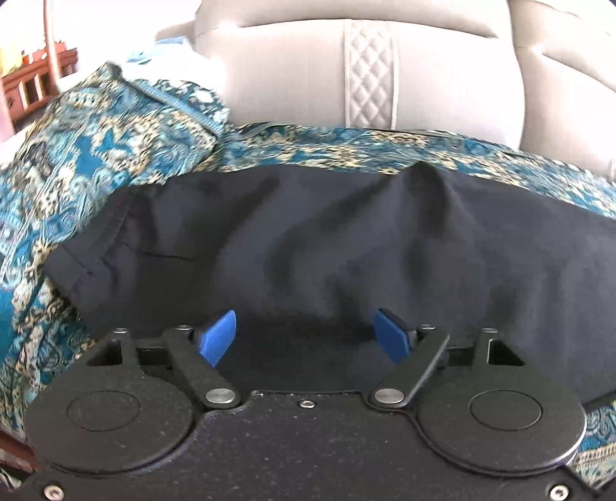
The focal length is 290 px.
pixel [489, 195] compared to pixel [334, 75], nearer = pixel [489, 195]
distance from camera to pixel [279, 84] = 46.0 cm
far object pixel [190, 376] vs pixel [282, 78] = pixel [282, 78]
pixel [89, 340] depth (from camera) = 17.6 cm
